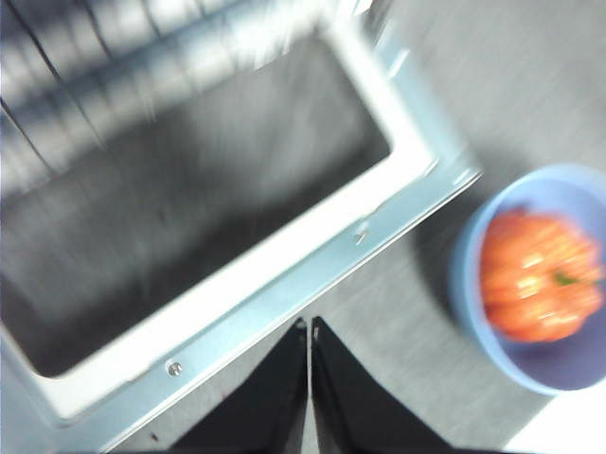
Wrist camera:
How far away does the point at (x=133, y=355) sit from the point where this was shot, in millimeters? 212
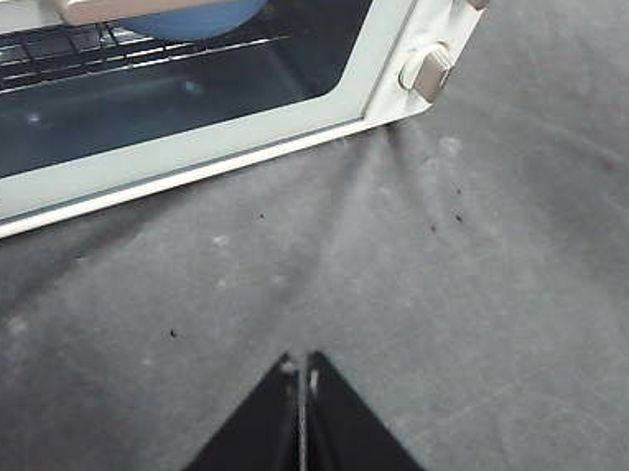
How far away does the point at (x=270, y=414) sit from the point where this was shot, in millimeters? 98
